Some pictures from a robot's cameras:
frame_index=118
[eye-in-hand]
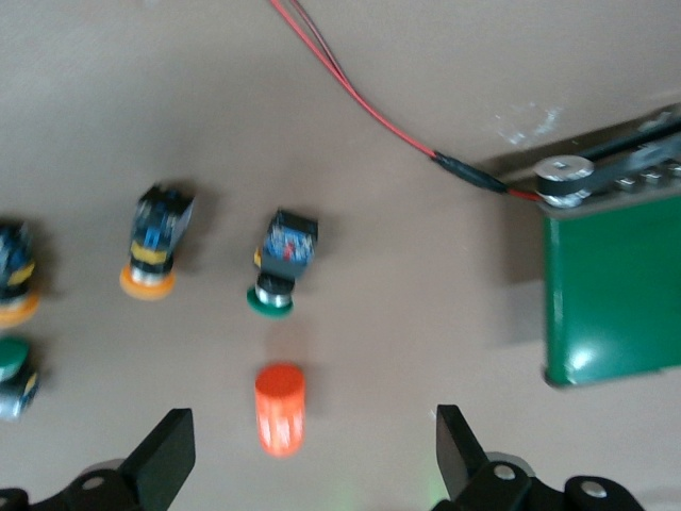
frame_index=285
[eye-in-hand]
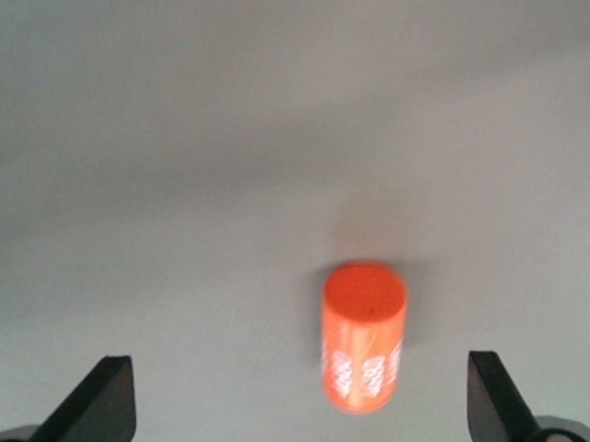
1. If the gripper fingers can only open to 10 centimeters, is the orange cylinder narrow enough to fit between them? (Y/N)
Y
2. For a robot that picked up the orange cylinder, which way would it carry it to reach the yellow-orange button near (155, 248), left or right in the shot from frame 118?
left
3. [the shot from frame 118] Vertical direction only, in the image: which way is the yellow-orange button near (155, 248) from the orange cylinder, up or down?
up
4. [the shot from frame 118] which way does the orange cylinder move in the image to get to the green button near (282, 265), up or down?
up
